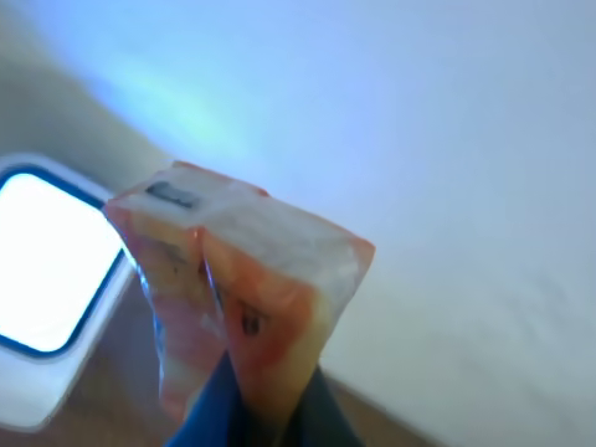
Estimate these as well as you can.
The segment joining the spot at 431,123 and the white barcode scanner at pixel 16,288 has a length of 216 millimeters.
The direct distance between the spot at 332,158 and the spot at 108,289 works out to 138 millimeters.
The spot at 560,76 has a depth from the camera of 175 millimeters.
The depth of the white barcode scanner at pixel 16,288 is 185 millimeters.
